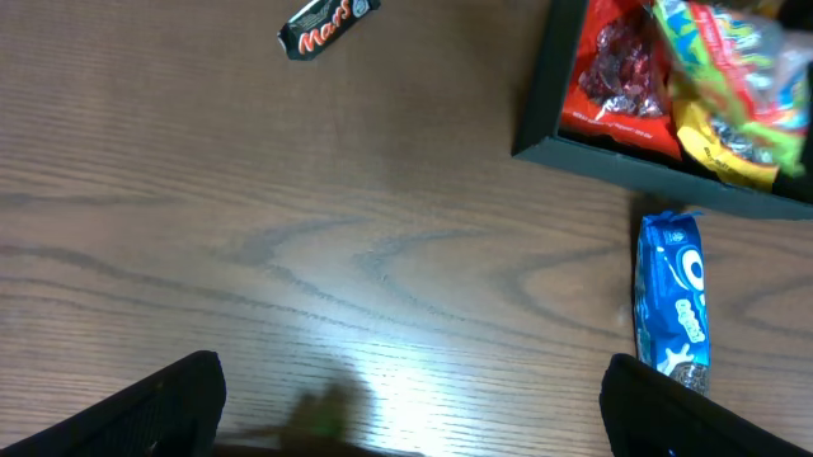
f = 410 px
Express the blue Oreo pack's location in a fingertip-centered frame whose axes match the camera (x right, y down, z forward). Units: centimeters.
[19.1, 0.9, 20.3]
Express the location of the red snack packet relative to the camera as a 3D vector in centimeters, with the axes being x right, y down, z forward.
[14.6, -9.0, 29.0]
